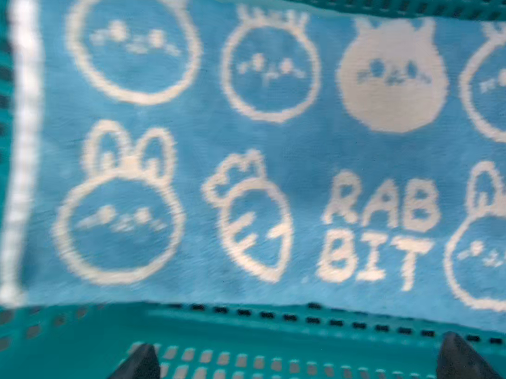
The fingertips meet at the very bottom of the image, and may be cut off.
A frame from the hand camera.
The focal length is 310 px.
To get the tool pointing straight at the folded blue towel near (271, 154), which way do I go and by how much?
0.005 metres left and 0.032 metres up, then it's aligned.
